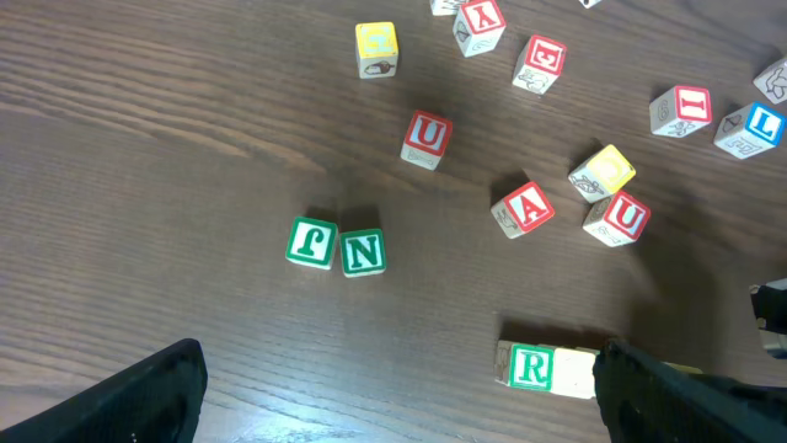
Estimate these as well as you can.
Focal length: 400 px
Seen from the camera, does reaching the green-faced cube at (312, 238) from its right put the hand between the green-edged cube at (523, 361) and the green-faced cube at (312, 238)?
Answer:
Yes.
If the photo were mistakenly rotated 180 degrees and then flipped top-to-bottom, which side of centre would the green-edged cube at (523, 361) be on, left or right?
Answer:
Left.
